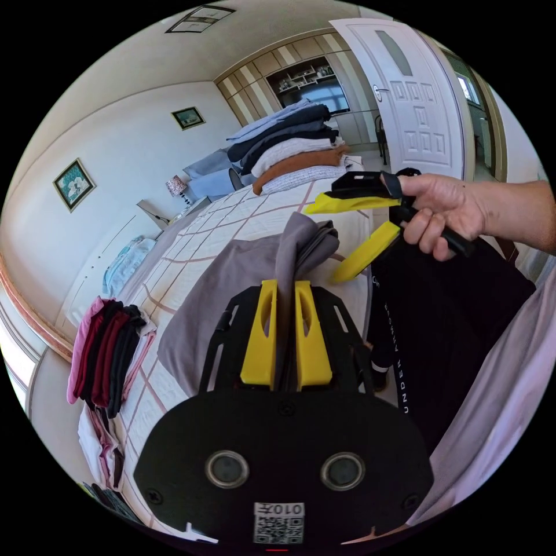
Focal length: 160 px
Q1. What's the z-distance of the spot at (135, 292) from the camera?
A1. I'd estimate 763 millimeters.

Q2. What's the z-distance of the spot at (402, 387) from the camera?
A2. I'd estimate 185 millimeters.

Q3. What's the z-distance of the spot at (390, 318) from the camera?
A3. I'd estimate 266 millimeters.

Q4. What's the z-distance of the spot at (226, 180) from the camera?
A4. I'd estimate 1720 millimeters.

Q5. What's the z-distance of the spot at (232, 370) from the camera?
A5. I'd estimate 64 millimeters.

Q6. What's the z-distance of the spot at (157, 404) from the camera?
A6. I'd estimate 215 millimeters.

